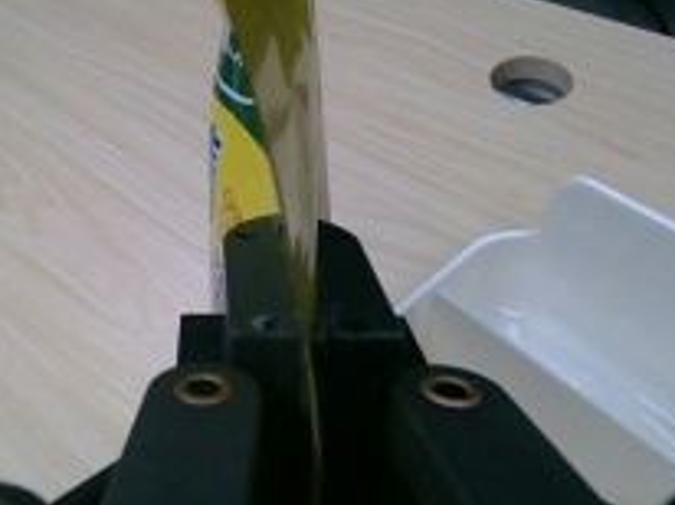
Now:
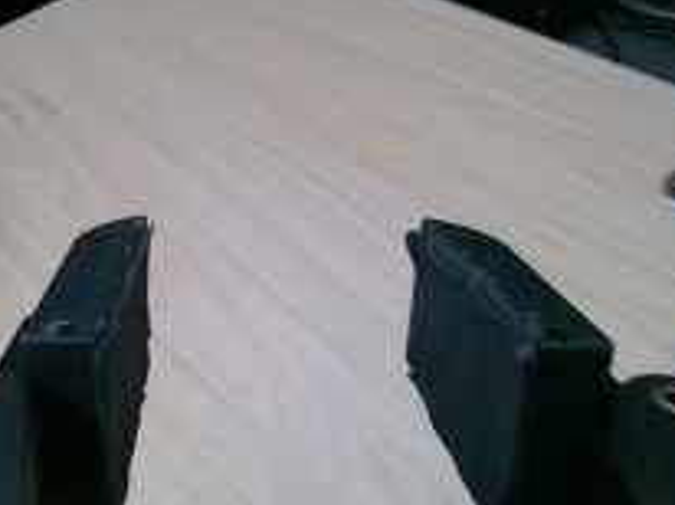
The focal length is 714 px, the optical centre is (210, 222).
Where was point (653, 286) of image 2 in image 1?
[477, 165]
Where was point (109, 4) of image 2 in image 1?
out of view
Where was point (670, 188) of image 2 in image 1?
[497, 80]
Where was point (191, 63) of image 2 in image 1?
[61, 10]
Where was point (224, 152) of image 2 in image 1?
[92, 88]
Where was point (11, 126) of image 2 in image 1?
out of view
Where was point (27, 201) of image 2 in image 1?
out of view
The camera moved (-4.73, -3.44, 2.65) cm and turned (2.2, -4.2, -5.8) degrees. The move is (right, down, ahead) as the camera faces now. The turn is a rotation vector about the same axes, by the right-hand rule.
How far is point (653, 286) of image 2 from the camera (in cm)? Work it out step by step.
Same point in image 1: (477, 165)
Lens distortion: small
With the camera's turn undone = (477, 165) rotated by (-2.2, 4.2, 5.8) degrees = (541, 222)
Disparity in x = 541 − 653 = -112 px
Pixels from centre = 541 − 210 = 331 px
Depth = (focal length × move right − pixels from centre × move ahead) / disparity = (714 × (-4.73) − 331 × 2.65) / (-112) = (-3377.22 − 877.15) / (-112) = -4254.37 / (-112) = 38.0 cm
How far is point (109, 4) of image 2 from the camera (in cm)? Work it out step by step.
Same point in image 1: out of view, so can't triangulate
Estimated depth ≈ 66.6 cm
